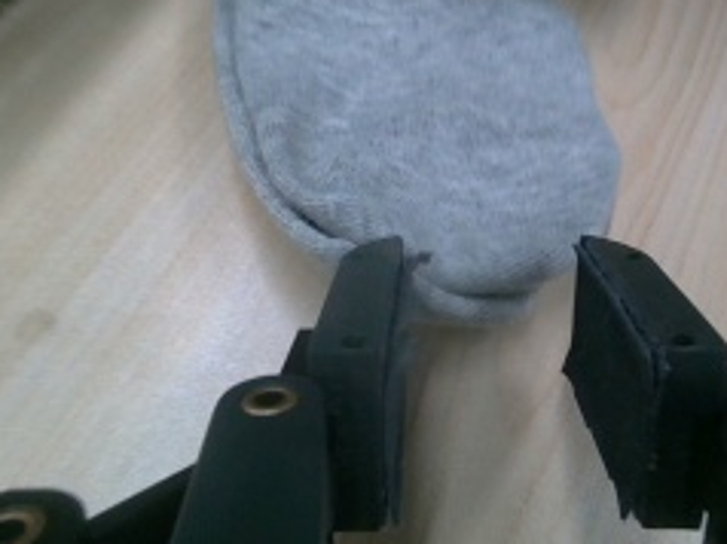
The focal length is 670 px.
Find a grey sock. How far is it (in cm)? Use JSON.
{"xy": [420, 136], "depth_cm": 12.3}
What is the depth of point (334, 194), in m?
0.11
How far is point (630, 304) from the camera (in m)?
0.08
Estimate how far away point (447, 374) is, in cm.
11.6
